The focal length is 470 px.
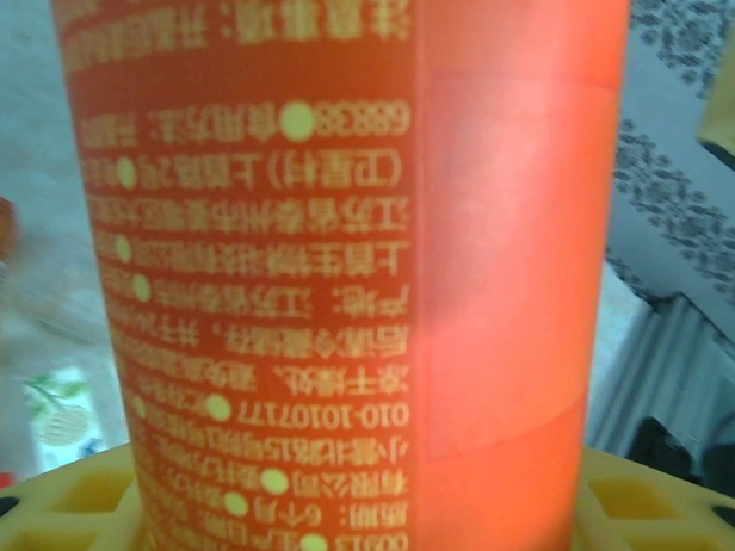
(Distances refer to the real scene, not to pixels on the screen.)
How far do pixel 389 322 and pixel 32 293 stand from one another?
36.5 cm

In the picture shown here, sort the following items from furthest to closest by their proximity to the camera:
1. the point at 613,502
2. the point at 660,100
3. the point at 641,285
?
the point at 641,285
the point at 660,100
the point at 613,502

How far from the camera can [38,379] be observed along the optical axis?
255 millimetres

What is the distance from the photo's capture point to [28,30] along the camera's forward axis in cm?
40.7

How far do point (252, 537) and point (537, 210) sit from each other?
0.048 meters

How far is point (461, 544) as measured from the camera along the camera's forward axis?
0.053 m

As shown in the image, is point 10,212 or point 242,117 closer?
point 242,117

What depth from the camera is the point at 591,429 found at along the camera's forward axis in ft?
1.579

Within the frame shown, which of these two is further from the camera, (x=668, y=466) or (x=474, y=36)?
(x=668, y=466)

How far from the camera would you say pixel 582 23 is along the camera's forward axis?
0.154ft

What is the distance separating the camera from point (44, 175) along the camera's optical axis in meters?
0.361

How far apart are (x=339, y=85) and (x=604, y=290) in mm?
608

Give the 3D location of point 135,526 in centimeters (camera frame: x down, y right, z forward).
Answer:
(3.2, -3.0, 5.8)

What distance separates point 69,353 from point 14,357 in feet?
0.103

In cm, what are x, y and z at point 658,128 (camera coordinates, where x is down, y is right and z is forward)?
(-17.0, 33.6, 54.5)

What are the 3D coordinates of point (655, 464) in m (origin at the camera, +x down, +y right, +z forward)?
(0.194, 0.296, 0.479)

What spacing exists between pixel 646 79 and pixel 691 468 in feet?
1.396

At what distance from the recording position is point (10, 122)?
367 mm

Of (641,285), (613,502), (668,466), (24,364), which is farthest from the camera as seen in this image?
(641,285)

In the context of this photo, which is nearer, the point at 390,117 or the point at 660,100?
the point at 390,117

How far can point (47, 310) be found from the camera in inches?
12.70

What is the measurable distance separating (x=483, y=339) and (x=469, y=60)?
0.089 feet

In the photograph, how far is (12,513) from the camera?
0.059 m
